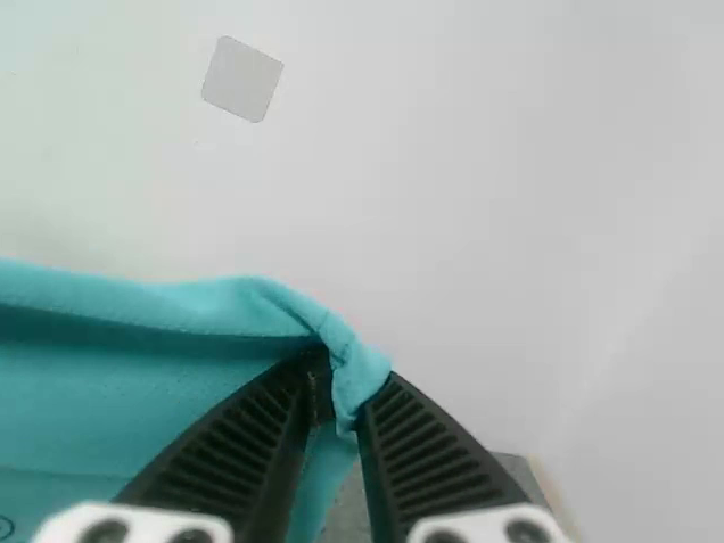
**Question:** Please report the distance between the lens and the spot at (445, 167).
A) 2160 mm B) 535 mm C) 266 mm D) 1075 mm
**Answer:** B

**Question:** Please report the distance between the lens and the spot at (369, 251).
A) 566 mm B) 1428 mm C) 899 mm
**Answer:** A

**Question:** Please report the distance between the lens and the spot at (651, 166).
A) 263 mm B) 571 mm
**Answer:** B

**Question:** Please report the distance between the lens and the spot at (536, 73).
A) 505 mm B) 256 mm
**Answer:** A

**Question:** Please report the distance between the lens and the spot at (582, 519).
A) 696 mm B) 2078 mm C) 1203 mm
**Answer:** A

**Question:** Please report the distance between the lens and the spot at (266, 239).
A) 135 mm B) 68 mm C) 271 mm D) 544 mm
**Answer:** D

